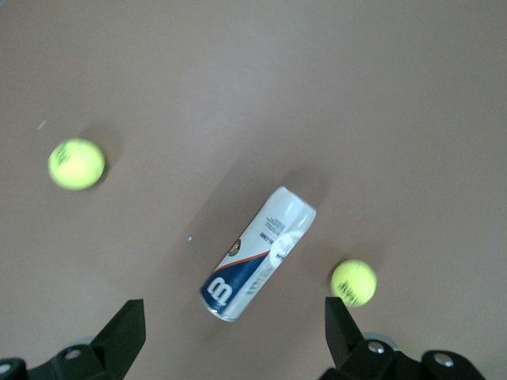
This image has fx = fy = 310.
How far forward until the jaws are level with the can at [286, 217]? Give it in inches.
About 10.9 in
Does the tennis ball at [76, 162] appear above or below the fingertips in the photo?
Above
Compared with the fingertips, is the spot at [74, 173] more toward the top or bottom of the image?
Top
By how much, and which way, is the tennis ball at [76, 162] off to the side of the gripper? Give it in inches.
Left 9.2 in
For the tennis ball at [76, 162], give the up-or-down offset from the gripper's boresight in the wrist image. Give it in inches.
Up 2.7 in
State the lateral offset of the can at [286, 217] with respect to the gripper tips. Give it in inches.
Right 2.3 in
